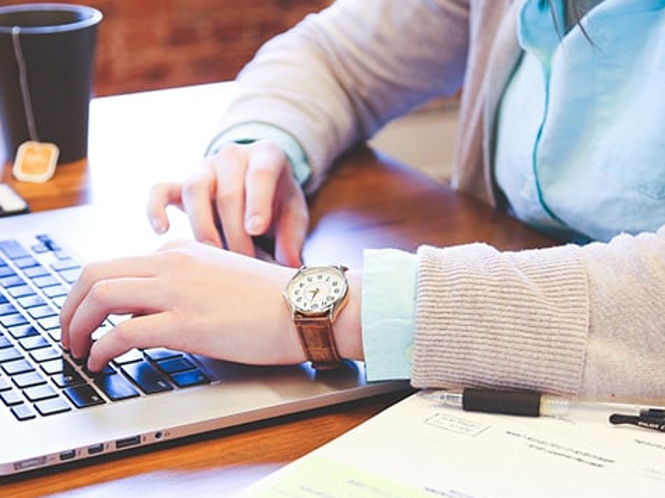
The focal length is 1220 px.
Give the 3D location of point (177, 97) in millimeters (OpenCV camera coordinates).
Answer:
(-188, -184, 1467)

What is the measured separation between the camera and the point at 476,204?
3.85 feet

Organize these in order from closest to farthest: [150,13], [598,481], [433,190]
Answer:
1. [598,481]
2. [433,190]
3. [150,13]

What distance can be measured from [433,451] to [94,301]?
0.25m

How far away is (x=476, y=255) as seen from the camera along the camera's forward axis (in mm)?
810

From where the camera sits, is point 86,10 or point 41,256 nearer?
point 41,256

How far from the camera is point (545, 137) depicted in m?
1.11

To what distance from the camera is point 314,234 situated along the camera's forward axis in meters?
1.09

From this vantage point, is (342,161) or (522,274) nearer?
(522,274)

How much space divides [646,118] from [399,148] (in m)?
1.89

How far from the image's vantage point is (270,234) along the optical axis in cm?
107

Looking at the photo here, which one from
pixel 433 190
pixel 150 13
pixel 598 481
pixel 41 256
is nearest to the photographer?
pixel 598 481

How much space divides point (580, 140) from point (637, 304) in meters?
0.34

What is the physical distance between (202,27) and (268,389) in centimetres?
190

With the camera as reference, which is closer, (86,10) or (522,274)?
(522,274)

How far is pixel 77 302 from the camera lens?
2.73ft

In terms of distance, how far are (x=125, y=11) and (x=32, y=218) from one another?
1.45m

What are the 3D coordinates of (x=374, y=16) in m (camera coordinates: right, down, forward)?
(0.04, -0.25, 1.30)

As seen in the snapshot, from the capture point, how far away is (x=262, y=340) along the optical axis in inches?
31.3

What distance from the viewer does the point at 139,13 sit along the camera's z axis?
2.49 m

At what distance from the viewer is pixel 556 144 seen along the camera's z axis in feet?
3.62

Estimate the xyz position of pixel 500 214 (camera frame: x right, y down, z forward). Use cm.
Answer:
(16, -3, 115)

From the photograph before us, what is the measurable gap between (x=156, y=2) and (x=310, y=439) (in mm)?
1890
